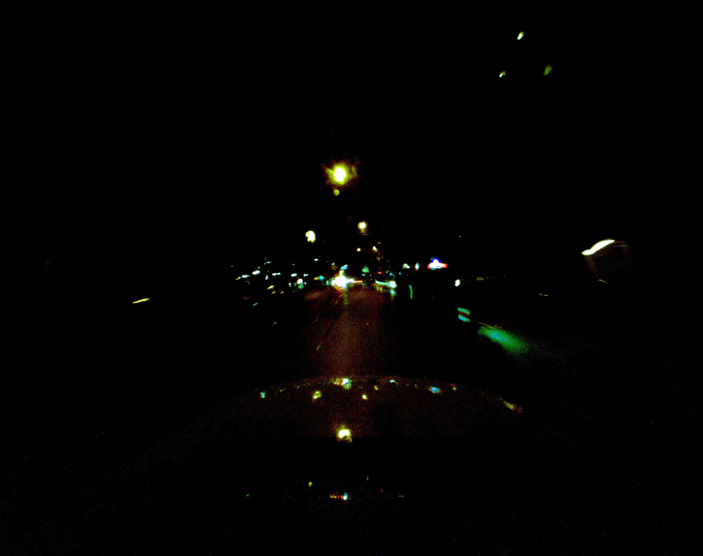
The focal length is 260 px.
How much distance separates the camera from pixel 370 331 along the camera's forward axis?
7.39 m

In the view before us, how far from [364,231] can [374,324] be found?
3346 cm

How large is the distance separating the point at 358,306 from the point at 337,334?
6368 mm

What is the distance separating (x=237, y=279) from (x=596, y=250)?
32.5 metres

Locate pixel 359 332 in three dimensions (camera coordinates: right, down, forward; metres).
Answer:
(0.09, 1.53, 7.24)

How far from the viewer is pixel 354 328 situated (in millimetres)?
7841

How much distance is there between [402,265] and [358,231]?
10356 millimetres

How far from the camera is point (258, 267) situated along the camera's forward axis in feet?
198

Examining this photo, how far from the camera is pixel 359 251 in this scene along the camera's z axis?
54.8 m

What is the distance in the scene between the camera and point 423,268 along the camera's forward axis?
1305 inches

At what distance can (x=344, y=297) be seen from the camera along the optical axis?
67.4 ft

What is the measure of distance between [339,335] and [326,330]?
0.56 m

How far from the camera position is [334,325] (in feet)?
27.8

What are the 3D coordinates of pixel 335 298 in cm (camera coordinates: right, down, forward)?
(-157, 162, 1935)

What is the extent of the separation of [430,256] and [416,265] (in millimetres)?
7262

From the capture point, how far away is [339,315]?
10.7 meters

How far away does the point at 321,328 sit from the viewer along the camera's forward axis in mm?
7966

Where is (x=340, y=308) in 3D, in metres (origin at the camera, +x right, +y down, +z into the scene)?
(-0.77, 1.59, 13.06)
